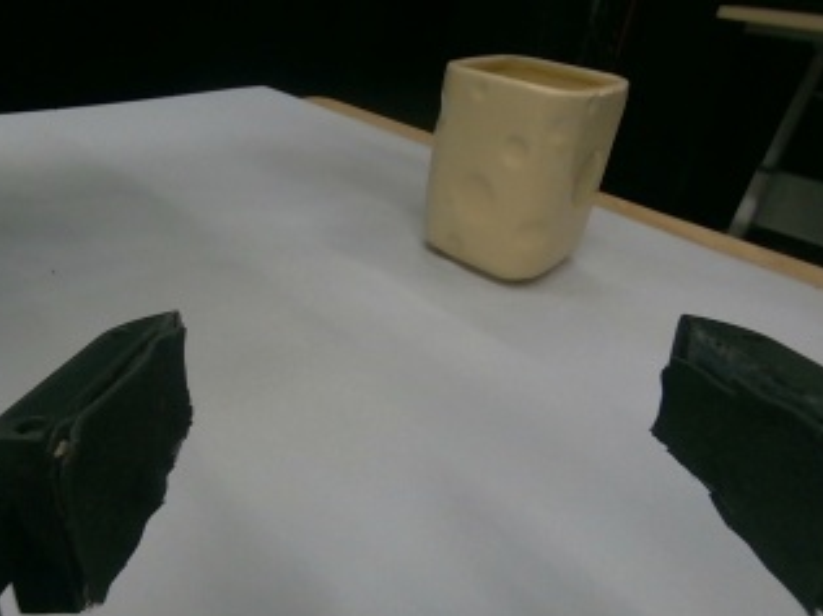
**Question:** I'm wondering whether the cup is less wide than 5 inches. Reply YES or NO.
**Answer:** YES

